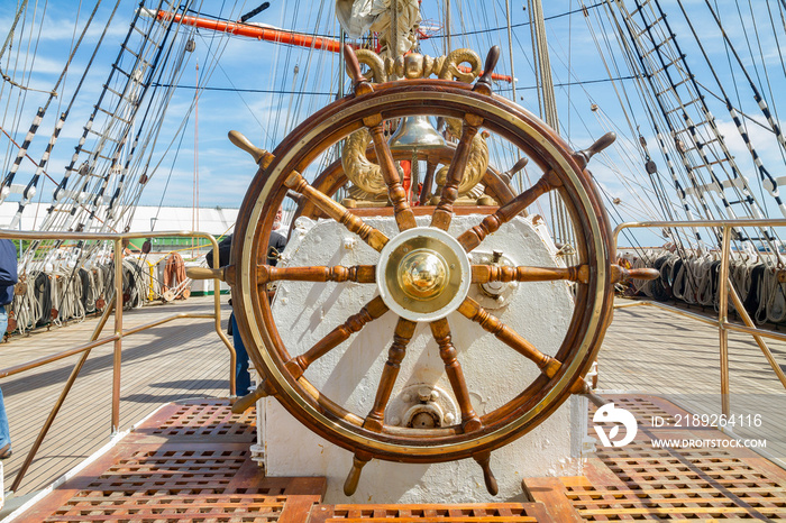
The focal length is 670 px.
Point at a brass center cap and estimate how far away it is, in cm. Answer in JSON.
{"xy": [422, 274], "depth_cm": 241.3}
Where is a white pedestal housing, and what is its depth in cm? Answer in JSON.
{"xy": [420, 368], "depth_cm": 290.7}
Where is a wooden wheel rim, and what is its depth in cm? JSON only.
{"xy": [579, 322], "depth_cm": 253.9}
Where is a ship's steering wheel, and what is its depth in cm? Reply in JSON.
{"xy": [425, 272], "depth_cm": 241.0}
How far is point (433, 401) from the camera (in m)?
2.856
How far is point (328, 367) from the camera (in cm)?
292.6
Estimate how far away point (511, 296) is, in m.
2.879
